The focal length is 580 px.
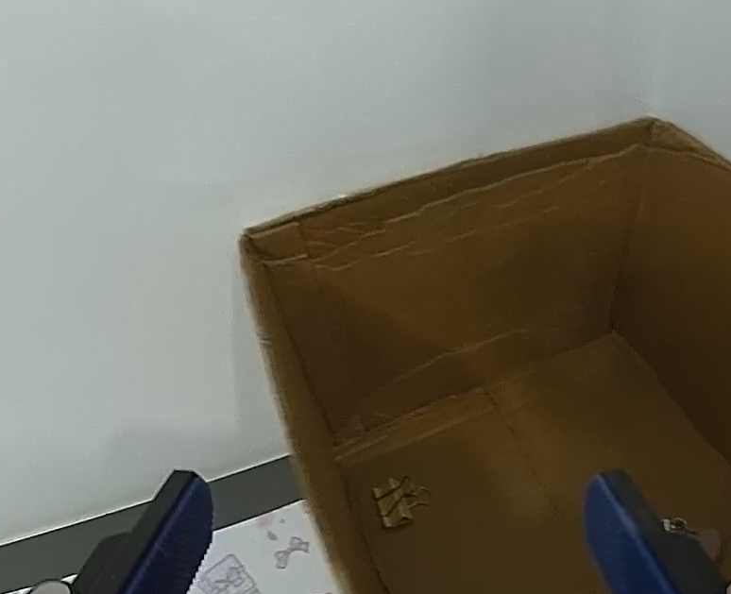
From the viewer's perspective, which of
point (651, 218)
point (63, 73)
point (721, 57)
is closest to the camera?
point (63, 73)

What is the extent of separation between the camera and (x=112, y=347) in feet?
1.063

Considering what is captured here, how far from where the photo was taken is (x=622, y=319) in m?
0.438

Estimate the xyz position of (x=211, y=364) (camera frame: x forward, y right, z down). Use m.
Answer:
(0.359, -0.099, 0.042)

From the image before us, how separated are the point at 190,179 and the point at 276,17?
0.292 feet

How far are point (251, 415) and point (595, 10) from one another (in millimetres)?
343

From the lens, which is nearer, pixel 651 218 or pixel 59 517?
pixel 651 218

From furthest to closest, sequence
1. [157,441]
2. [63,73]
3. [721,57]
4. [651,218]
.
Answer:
[157,441] > [651,218] > [721,57] > [63,73]

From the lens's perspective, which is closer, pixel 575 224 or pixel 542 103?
pixel 542 103

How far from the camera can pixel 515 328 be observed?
0.412m

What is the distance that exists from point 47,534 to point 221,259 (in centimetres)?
31.7

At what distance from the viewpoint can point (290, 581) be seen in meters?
0.371

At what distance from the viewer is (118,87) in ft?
0.754

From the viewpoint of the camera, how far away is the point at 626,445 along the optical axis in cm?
38.8

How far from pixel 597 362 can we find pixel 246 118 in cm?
33.3

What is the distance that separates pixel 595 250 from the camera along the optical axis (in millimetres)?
385

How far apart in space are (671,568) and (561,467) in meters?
0.334

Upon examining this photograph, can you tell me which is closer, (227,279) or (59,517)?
(227,279)

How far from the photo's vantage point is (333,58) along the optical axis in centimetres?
25.5

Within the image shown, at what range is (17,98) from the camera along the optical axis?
214 millimetres

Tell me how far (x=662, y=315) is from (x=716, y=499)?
0.468 feet

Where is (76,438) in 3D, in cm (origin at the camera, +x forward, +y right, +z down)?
(36.2, -20.4, 9.7)

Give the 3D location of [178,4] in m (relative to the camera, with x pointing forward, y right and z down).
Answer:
(0.215, -0.081, -0.124)
